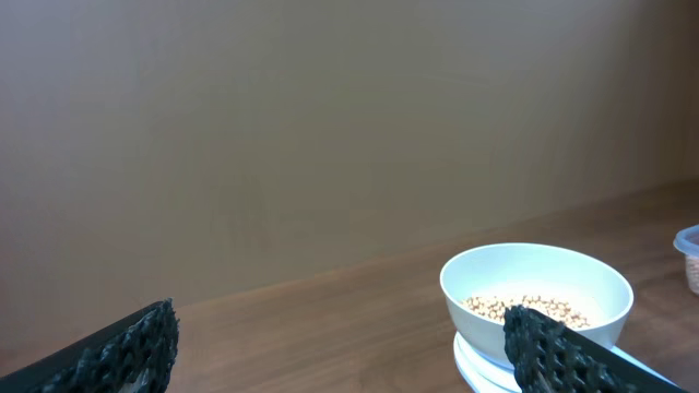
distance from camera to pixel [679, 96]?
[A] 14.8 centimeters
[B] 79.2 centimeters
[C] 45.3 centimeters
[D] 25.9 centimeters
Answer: B
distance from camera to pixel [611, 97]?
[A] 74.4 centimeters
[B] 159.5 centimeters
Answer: A
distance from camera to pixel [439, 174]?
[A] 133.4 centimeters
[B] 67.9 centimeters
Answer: B
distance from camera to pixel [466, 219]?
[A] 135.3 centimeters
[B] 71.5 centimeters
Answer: B
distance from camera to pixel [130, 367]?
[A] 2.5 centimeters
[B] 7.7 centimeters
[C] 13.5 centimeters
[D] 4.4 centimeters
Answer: B
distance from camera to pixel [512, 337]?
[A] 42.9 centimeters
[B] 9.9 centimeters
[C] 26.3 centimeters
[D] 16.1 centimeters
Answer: B
